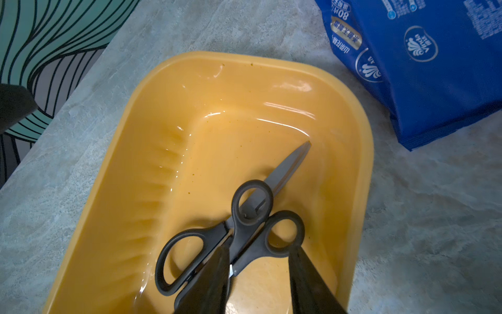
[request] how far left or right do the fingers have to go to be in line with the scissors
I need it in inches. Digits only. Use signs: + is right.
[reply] -0.2
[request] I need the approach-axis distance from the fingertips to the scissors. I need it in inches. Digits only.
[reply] 1.1
